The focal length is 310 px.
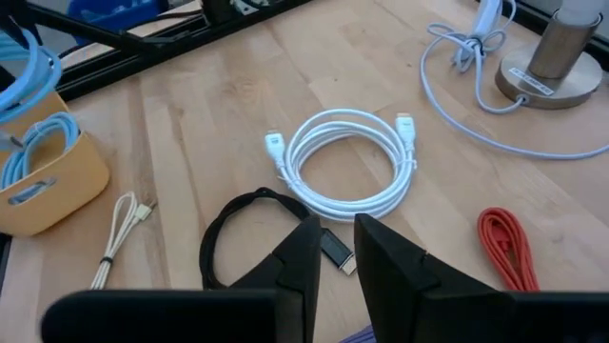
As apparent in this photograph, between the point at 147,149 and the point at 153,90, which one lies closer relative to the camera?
the point at 147,149

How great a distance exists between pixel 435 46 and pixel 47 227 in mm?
553

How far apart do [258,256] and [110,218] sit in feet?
0.649

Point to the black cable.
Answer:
(229, 229)

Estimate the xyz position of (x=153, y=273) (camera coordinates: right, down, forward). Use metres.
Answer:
(-0.156, 0.103, 0.314)

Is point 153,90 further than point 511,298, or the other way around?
point 153,90

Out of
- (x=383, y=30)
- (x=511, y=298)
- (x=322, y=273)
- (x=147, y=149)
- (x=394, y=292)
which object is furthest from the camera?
(x=383, y=30)

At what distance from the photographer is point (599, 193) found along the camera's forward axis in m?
0.276

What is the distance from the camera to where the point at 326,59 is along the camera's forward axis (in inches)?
18.17

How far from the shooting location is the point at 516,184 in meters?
0.296

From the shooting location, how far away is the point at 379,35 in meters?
0.471

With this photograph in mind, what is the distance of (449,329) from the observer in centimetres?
4.7

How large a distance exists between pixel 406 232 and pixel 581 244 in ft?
0.464

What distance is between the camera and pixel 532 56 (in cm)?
34.5

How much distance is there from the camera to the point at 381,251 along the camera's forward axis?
7.6 cm

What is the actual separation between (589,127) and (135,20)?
7.120 ft

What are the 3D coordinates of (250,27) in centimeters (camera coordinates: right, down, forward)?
(-10.0, -26.7, 55.8)

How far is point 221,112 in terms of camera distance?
437mm
